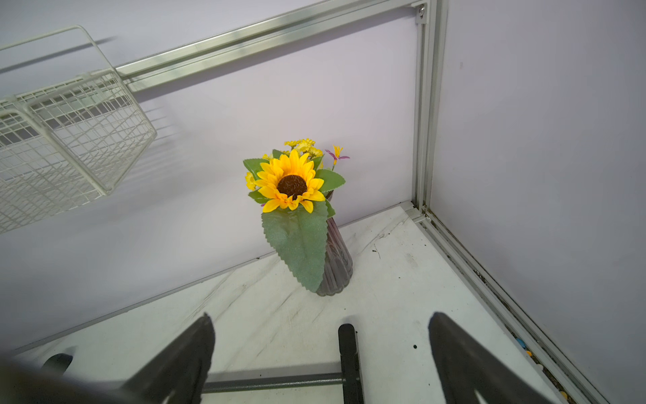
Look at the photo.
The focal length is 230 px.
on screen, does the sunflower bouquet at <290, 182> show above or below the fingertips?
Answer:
In the picture, the sunflower bouquet at <290, 182> is above the fingertips.
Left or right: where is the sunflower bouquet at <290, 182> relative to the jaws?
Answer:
Pretty sure it's left.
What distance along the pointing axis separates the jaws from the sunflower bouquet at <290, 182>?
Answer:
About 18.5 cm along the axis.
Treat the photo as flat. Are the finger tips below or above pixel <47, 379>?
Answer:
In the photo, the finger tips are above pixel <47, 379>.
